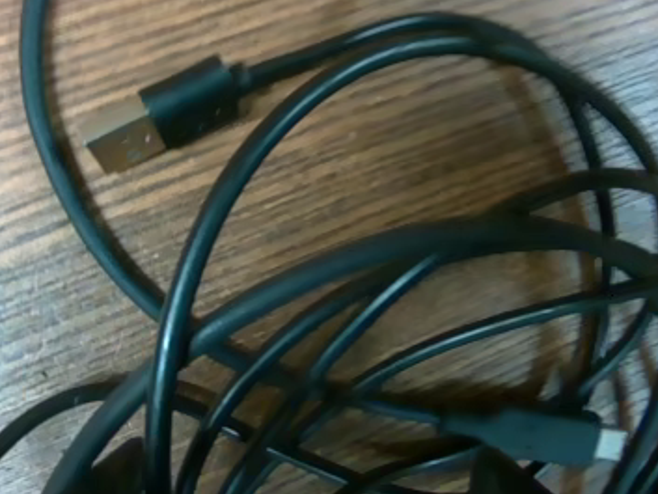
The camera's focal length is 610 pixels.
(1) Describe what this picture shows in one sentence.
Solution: Dark cables lie loosely tangled on a brown wood-grain surface, with a USB plug at the upper left and a smaller metal-tipped plug at the lower right.
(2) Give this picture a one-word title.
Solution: Cables
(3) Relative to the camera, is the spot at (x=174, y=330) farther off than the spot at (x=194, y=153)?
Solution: No.
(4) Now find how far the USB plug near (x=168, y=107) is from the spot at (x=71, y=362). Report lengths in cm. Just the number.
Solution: 5.3
